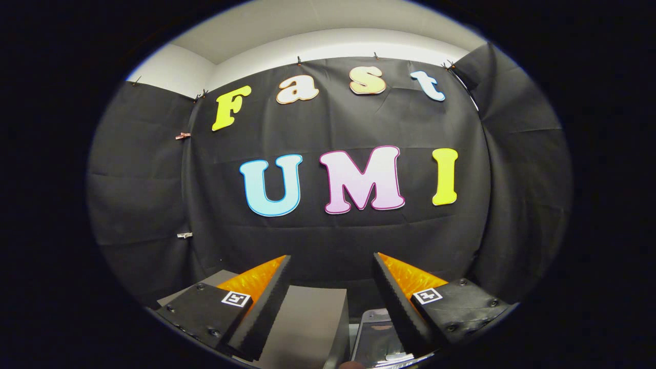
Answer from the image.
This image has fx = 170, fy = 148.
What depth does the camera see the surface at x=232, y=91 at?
789 mm.
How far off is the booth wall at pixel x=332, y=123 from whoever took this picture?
767 mm.
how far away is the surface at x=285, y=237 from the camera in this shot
794 mm.
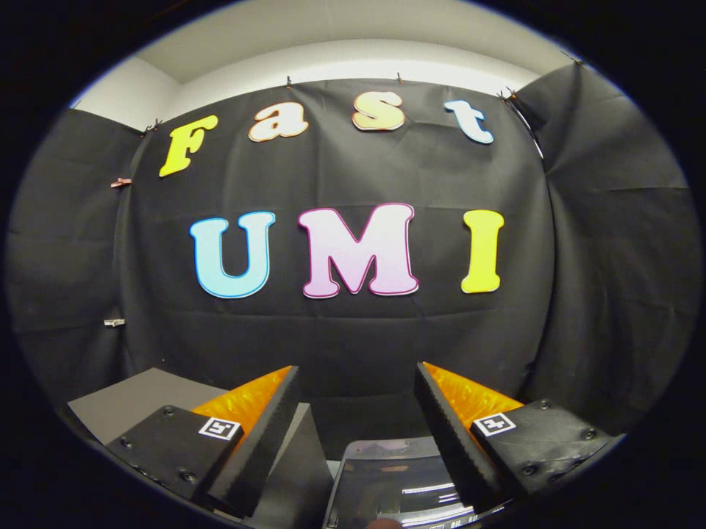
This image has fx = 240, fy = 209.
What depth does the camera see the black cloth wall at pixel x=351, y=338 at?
765 mm.
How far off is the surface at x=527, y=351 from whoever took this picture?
749 mm.
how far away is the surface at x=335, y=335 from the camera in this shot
766 mm.
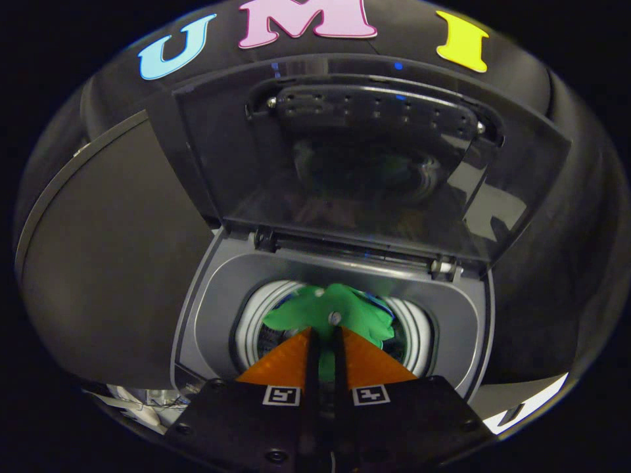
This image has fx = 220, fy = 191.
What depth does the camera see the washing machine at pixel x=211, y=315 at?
245 mm.
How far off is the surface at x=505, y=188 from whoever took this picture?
137 mm.
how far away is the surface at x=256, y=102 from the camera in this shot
139 mm.
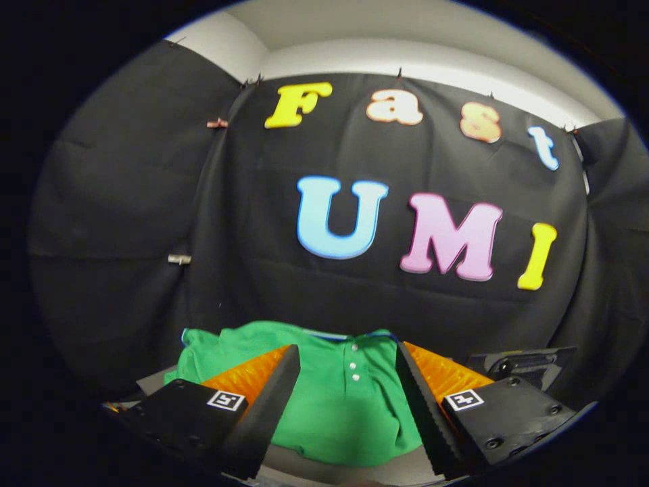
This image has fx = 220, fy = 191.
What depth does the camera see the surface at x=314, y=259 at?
837 mm.
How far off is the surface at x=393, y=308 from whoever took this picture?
780 mm.
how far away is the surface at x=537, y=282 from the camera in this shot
629 mm.
